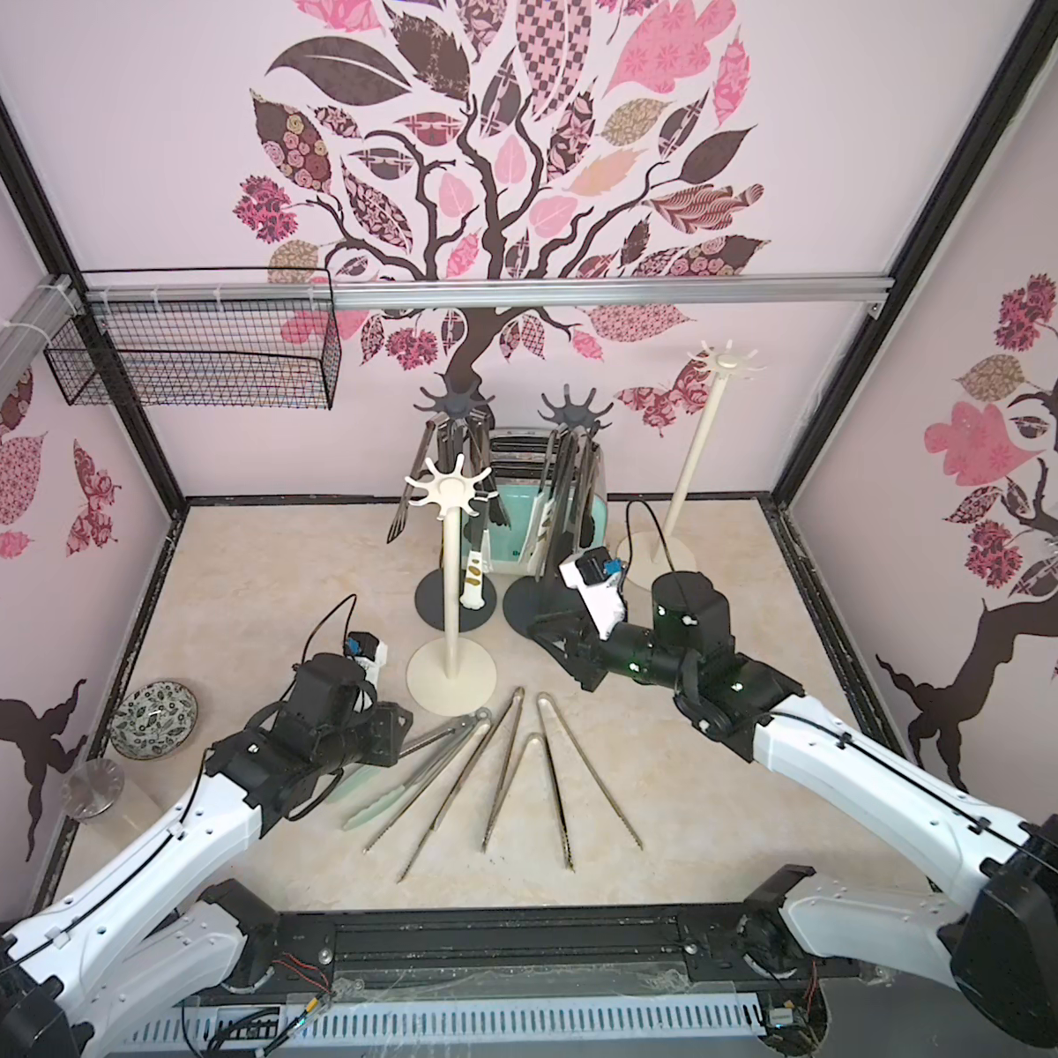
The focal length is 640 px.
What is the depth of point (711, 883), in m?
0.813
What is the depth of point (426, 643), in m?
1.023
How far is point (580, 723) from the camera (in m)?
0.947
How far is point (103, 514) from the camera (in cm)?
103.2
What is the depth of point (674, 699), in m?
0.611
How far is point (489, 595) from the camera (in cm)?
110.0
